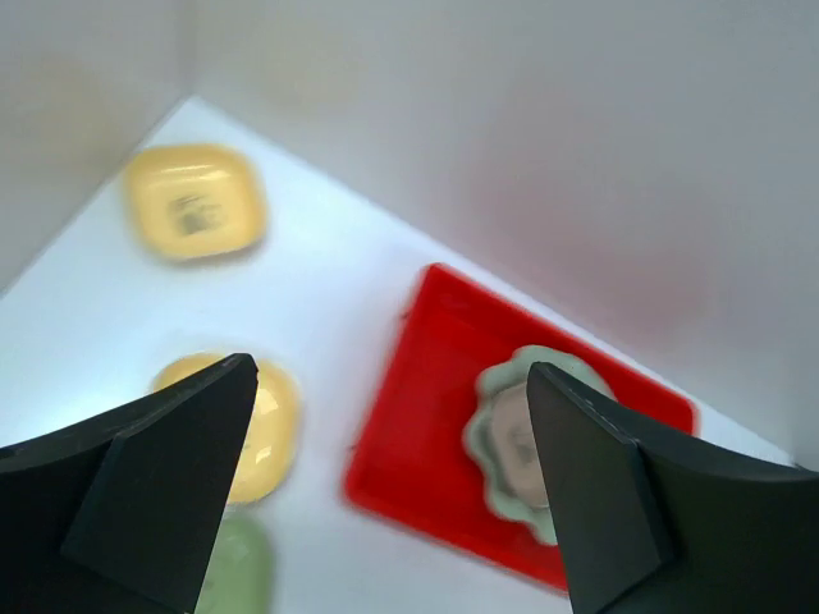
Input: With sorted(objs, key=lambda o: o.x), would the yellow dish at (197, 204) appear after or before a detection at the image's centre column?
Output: before
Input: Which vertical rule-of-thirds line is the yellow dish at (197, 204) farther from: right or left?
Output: right
